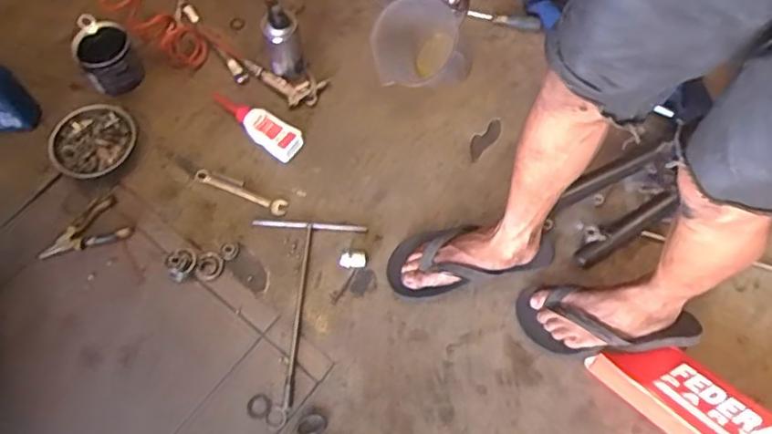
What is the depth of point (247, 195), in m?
1.145
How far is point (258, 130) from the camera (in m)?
1.163
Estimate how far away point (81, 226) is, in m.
1.138
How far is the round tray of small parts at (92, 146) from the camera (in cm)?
121.2
